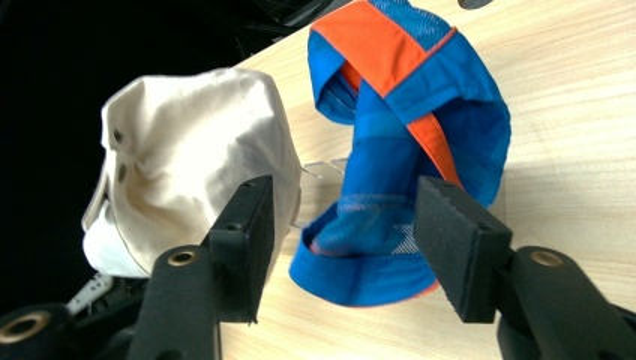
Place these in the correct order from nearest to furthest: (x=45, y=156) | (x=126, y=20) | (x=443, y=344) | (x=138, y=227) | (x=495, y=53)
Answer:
(x=138, y=227) < (x=443, y=344) < (x=495, y=53) < (x=45, y=156) < (x=126, y=20)

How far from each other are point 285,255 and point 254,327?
0.341 ft

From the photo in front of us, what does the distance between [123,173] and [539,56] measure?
34.8 cm

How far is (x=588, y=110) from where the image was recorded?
0.817 feet

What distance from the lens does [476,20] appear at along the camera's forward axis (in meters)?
0.33

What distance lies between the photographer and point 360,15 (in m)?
0.18

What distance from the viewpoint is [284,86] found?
1.786 ft

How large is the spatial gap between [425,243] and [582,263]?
20.2 centimetres

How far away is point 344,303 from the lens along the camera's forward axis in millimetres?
205

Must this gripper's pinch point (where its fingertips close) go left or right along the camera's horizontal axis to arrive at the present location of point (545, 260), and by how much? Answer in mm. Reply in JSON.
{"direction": "right", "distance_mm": 39}

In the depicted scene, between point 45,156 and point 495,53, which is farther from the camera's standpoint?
point 45,156

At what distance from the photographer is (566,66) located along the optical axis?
0.877 feet

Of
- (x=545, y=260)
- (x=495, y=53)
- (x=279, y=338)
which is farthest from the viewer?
(x=279, y=338)

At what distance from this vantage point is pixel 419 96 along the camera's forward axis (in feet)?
0.53

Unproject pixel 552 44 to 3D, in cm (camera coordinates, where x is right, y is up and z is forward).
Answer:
(20.3, 11.7, 27.9)

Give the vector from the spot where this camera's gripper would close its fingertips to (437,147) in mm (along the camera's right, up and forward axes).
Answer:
(50, 22, 48)

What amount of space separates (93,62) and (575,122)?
1.45 m

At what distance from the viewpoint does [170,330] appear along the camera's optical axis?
0.168 feet

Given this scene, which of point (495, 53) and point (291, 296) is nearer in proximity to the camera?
point (495, 53)

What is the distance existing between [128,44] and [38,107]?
42.7 cm

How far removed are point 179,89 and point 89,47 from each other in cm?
126.6

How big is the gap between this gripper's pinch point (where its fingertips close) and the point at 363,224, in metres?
0.07

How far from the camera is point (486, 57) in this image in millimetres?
315

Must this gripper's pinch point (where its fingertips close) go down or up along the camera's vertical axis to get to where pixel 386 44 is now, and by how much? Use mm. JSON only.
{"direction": "up", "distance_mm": 76}

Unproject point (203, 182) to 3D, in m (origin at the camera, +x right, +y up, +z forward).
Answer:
(-0.078, -0.002, 0.223)

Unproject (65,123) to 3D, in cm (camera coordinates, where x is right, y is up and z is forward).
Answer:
(-86.1, 19.1, 110.4)
